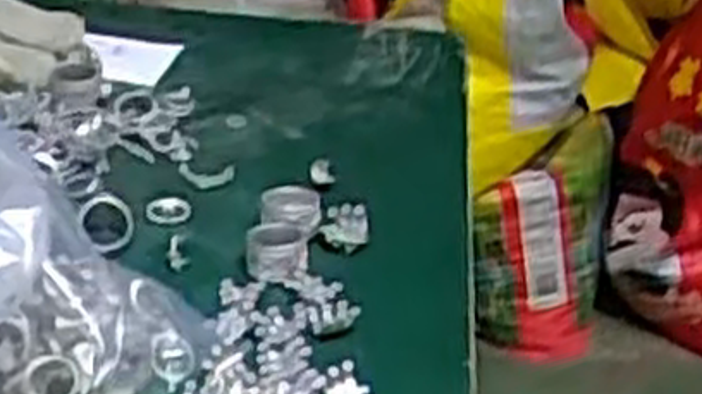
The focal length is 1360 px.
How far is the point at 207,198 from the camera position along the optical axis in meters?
0.670

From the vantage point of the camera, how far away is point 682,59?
1718mm

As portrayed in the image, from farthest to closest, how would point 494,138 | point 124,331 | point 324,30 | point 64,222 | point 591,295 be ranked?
point 591,295 > point 494,138 > point 324,30 > point 64,222 > point 124,331

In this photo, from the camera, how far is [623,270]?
185.3 cm

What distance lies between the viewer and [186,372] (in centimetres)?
54.4

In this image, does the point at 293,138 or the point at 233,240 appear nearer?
the point at 233,240

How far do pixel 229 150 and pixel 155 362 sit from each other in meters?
0.191

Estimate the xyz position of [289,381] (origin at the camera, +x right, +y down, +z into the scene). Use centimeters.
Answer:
(-2.5, 7.4, 54.8)

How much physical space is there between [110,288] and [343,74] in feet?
0.919

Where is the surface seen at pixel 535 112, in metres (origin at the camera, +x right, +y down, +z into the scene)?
(0.227, -0.104, 1.690)

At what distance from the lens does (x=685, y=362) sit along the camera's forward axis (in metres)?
1.855

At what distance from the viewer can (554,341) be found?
72.64 inches

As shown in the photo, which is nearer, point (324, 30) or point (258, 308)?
point (258, 308)

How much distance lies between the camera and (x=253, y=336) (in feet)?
1.885

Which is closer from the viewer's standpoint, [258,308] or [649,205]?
[258,308]

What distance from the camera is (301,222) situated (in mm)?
636

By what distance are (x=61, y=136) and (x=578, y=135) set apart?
1.191m

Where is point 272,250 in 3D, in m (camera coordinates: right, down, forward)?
(-0.035, 0.024, 0.609)

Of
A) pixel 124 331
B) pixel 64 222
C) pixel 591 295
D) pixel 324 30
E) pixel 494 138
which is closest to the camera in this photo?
pixel 124 331

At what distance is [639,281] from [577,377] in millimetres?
160

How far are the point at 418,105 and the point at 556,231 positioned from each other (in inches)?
40.28

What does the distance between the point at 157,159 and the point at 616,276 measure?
1.252 meters

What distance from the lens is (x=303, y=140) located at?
0.736m
